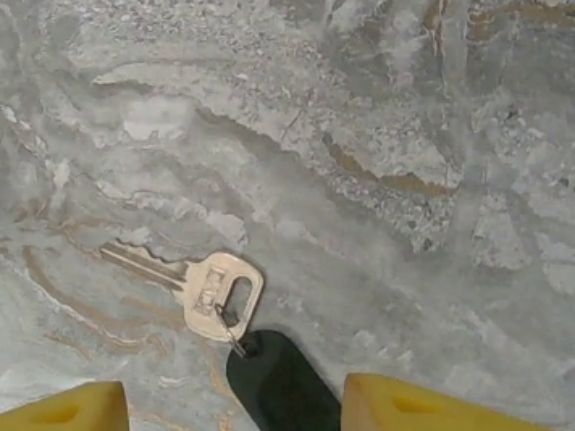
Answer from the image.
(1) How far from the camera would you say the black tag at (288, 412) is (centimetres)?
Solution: 17.7 centimetres
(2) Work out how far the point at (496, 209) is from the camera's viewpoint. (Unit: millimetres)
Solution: 175 millimetres
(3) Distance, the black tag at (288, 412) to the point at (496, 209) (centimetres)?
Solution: 7.9 centimetres
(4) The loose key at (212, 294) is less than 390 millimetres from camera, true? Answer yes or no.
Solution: yes
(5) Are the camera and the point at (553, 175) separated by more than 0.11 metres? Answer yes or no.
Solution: yes
